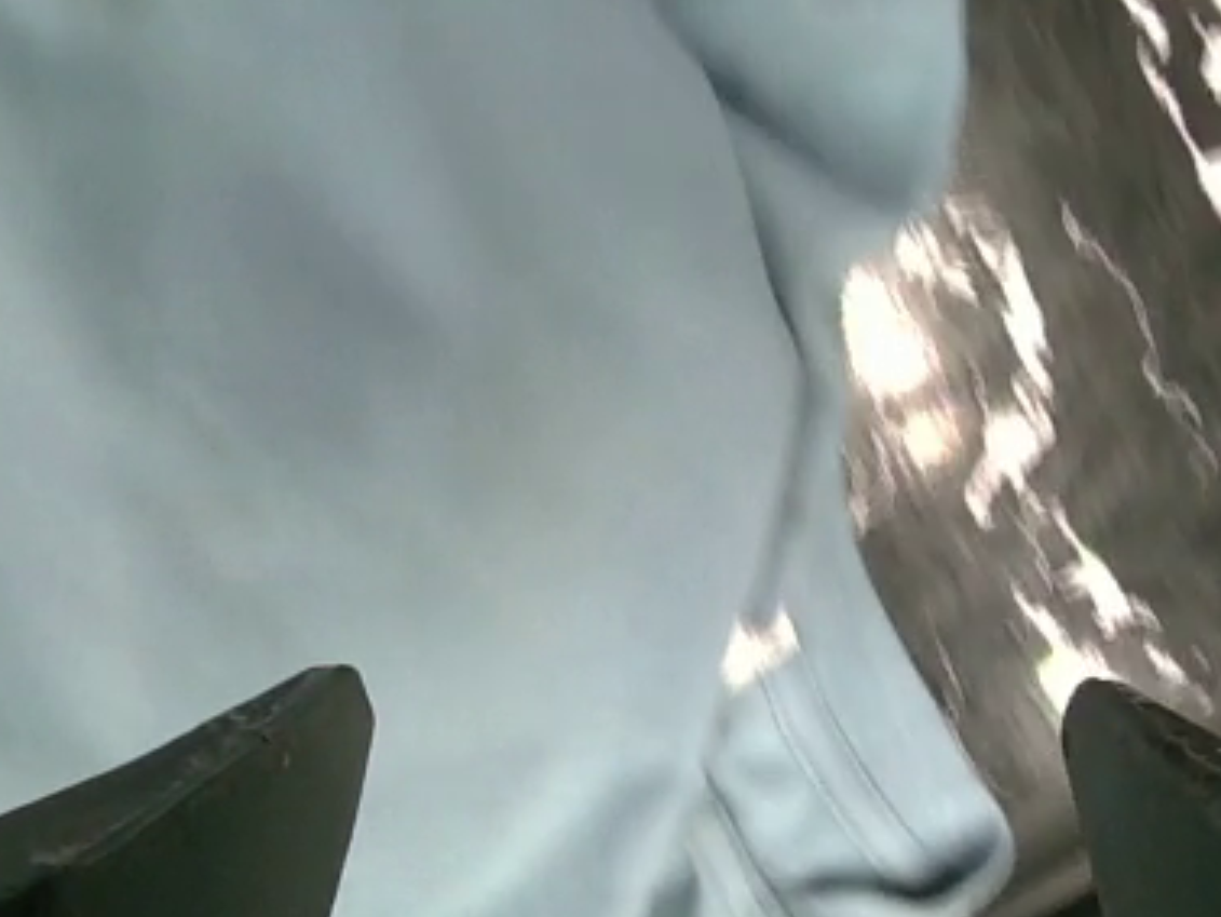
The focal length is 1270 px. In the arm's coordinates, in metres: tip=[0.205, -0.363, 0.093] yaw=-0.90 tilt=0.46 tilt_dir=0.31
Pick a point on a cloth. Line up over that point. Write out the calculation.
Cloth: pixel (286, 215)
Where the gripper would land: (645, 474)
Error right in the image ≈ -0.056 m
Error up in the image ≈ 0.044 m
Image right, in the arm's axes = (cos(yaw), sin(yaw)) = (cos(-0.90), sin(-0.90)) = (0.622, -0.783)
Image up, in the arm's axes = (-sin(yaw), cos(yaw)) = (0.783, 0.622)
Move = error right × image right + error up × image up = -0.056 × (0.622, -0.783) + 0.044 × (0.783, 0.622) = (0.000, 0.071) m
New position = tip + move = (0.205, -0.363) + (0.000, 0.071) = (0.205, -0.292) m
Length of the move = √(0.000² + 0.071²) = 0.071 m
Lined up already (within 0.02 m)? 0.071 ≥ 0.02, so no
